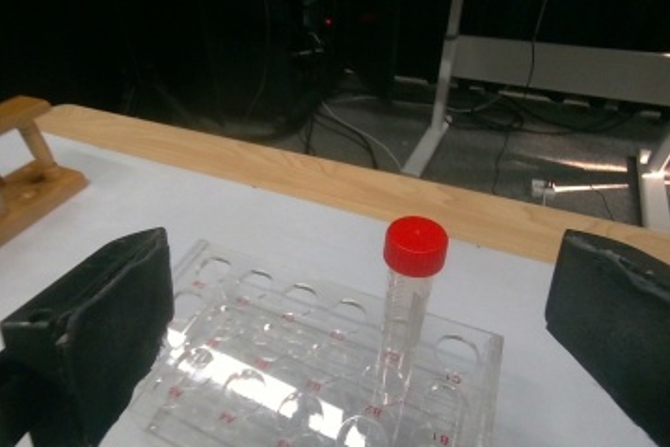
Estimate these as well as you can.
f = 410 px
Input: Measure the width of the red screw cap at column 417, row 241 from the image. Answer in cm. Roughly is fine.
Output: 2 cm
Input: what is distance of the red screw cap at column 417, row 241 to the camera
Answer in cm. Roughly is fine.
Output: 13 cm
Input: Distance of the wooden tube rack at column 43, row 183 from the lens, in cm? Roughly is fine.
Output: 37 cm
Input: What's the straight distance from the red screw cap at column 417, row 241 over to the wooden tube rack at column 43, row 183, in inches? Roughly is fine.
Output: 15 in
